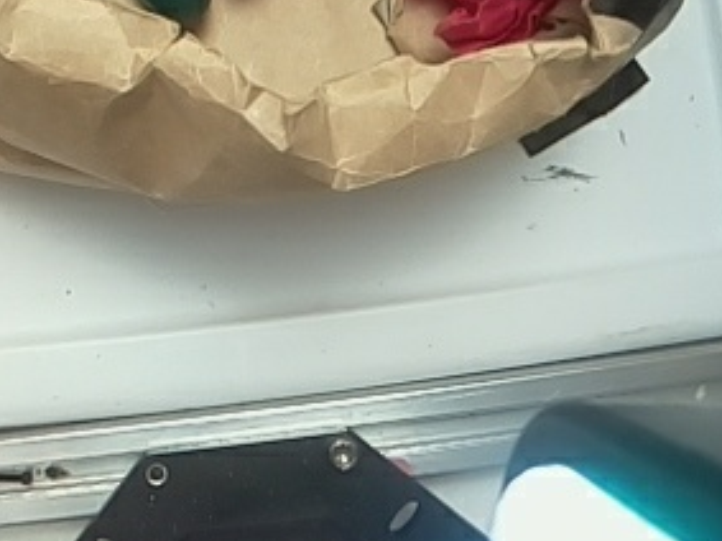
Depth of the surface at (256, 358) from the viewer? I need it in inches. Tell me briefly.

The camera sees the surface at (256, 358) at a depth of 12 inches.

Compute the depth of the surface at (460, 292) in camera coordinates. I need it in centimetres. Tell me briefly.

Relative to the camera, the surface at (460, 292) sits at a depth of 32 centimetres.

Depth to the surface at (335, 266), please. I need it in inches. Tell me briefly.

The distance between the lens and the surface at (335, 266) is 12 inches.

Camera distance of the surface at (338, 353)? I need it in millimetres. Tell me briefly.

Measured from the camera, the surface at (338, 353) is 313 millimetres away.

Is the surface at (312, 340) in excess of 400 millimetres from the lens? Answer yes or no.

no

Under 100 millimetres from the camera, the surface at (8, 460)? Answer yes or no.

no

